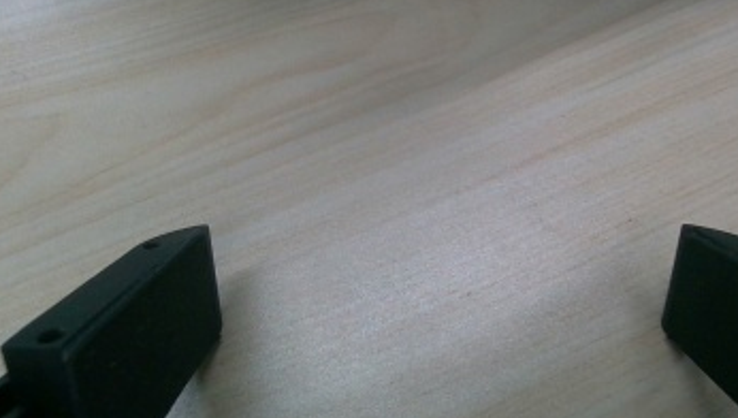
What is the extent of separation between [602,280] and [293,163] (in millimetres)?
94

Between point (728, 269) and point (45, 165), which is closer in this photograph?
point (728, 269)

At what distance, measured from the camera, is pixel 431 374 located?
0.112 meters

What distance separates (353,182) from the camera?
138mm

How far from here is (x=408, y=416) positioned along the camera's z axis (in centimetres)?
10.8

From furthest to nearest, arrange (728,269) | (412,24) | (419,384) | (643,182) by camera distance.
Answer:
(412,24) → (643,182) → (419,384) → (728,269)

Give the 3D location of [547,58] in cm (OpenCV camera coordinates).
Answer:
(6.3, -5.3, 15.9)

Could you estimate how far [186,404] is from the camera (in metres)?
0.095

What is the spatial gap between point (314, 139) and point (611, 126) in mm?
95

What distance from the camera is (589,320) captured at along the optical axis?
0.381 ft

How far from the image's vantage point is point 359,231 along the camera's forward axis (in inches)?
5.14

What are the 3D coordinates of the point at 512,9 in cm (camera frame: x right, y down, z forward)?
(5.5, -7.5, 17.2)

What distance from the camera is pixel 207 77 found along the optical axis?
0.524 feet

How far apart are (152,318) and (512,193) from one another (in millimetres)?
100

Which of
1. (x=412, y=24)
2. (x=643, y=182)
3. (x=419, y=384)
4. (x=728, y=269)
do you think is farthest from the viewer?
(x=412, y=24)

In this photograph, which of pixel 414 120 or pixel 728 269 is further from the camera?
pixel 414 120

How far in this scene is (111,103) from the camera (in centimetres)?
15.6

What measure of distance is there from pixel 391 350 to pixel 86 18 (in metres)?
0.165

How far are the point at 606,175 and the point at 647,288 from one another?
0.036m

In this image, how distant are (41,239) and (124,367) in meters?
0.091

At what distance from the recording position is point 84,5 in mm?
180

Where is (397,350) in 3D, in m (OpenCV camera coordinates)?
(0.007, 0.035, 0.115)

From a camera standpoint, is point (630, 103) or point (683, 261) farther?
point (630, 103)
